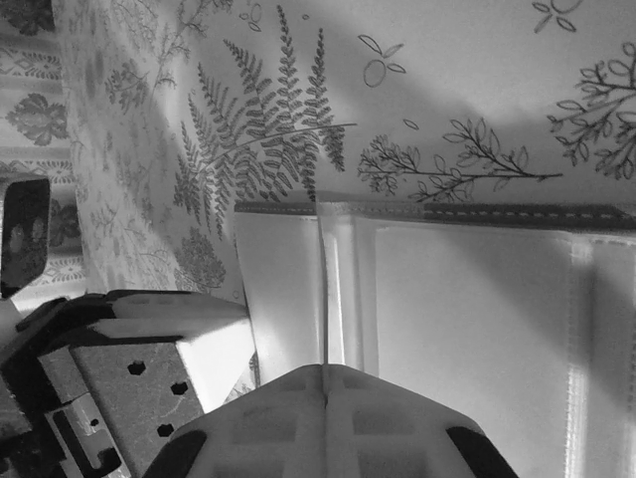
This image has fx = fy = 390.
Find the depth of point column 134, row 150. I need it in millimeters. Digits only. 296
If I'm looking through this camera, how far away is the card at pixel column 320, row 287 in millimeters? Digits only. 141
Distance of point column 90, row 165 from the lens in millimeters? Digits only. 417
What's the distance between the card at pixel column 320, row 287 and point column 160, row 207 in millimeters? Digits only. 175
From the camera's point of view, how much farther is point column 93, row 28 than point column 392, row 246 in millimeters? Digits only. 225
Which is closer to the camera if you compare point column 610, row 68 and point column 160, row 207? point column 610, row 68
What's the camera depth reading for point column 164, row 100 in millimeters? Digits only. 241
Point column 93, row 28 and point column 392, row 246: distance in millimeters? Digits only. 369
